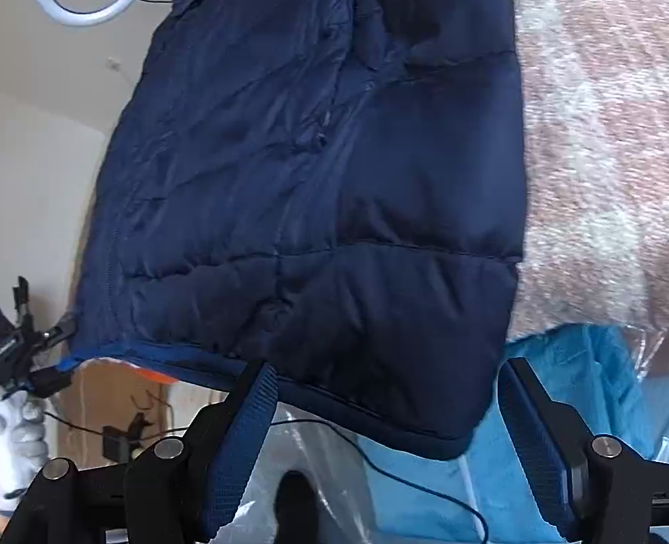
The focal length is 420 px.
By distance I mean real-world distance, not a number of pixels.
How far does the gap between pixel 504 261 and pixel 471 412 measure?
39mm

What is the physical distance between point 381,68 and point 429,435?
0.118 meters

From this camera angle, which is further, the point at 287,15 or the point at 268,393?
the point at 287,15

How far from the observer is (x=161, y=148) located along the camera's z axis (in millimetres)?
268

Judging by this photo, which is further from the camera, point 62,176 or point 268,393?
point 62,176

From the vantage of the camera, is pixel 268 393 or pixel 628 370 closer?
pixel 268 393

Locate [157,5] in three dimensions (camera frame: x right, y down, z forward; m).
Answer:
(-0.912, -1.267, 1.594)

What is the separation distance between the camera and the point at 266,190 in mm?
156

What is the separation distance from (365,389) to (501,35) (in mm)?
108

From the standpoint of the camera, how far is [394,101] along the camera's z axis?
12.0 centimetres

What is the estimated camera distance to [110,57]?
192.9 cm

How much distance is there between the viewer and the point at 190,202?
19.9cm

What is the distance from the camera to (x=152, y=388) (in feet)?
3.300

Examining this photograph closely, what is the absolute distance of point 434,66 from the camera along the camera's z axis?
112mm

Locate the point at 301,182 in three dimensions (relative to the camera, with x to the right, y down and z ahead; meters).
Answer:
(-0.012, -0.031, 0.143)

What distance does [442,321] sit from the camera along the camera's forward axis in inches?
3.87

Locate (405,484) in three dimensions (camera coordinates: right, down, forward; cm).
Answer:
(6.9, 22.4, 39.3)

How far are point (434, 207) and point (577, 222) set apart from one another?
3.7cm

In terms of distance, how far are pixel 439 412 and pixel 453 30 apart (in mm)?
110

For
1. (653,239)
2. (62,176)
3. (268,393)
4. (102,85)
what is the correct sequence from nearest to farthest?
(653,239) → (268,393) → (102,85) → (62,176)

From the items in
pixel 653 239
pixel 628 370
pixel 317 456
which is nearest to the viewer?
pixel 653 239

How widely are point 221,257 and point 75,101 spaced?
2.998m

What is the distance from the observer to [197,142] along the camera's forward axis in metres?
0.225
